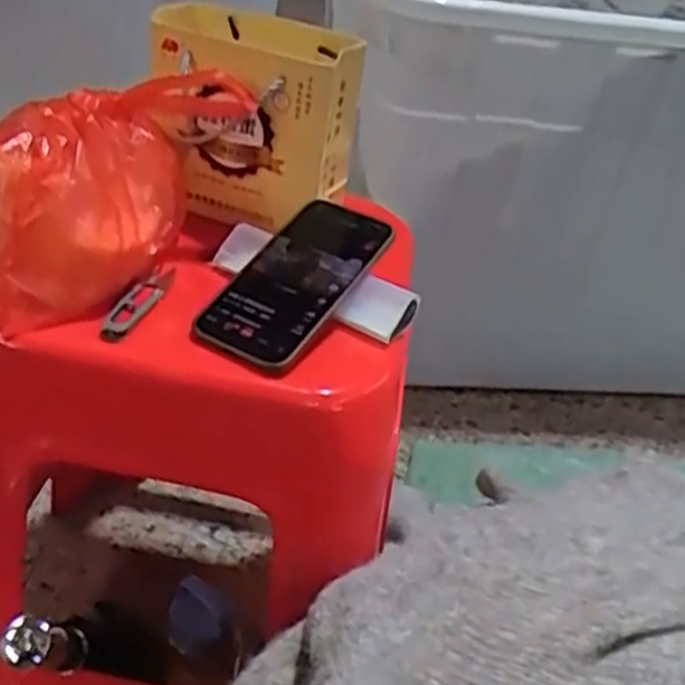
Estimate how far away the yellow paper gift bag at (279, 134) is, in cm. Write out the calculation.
Endpoints: (260, 12), (260, 227)
True size ≈ 16.9 cm
Size in the image = 227 − 12 = 215 px
Focal length ≈ 830 px
Depth = focal length × true size ÷ size in the image = 830 × 16.9 ÷ 215 = 65.2 cm
